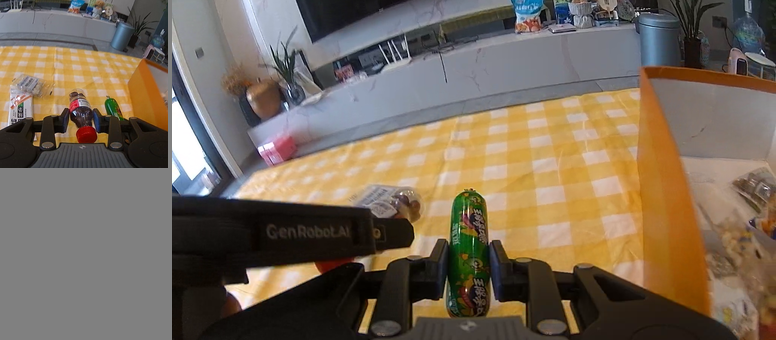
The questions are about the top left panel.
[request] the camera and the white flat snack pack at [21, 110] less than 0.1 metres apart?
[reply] nope
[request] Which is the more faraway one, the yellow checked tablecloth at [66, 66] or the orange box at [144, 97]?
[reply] That would be the yellow checked tablecloth.
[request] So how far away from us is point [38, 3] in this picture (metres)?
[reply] About 1.299 metres.
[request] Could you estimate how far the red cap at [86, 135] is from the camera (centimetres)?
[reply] The depth is 11.5 centimetres.
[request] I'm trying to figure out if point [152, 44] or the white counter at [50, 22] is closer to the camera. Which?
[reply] The white counter at [50, 22].
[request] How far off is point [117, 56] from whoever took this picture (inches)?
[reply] 21.6 inches from the camera.
